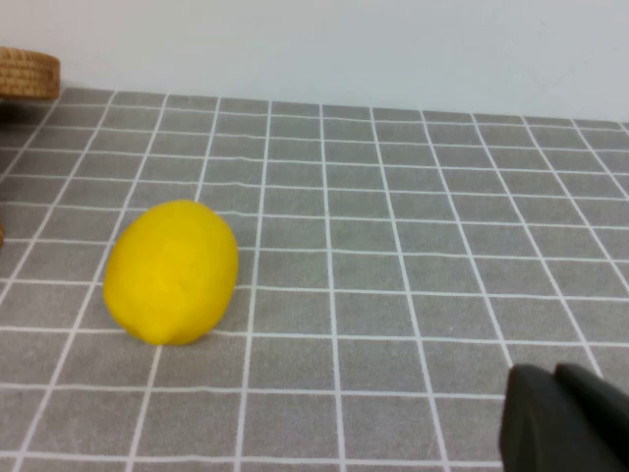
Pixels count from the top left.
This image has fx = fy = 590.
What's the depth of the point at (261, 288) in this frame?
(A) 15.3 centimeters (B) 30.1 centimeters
(B)

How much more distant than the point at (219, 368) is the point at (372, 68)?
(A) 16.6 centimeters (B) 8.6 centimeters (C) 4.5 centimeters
(A)

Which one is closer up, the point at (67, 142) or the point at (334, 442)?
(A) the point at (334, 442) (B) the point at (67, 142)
(A)

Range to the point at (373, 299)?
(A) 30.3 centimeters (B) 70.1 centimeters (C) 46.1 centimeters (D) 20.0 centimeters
(A)

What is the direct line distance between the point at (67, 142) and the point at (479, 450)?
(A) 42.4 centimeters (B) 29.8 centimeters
(B)

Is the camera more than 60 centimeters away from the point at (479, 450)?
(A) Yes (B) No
(B)

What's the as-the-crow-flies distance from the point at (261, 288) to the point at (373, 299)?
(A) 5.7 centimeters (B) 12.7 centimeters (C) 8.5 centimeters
(A)

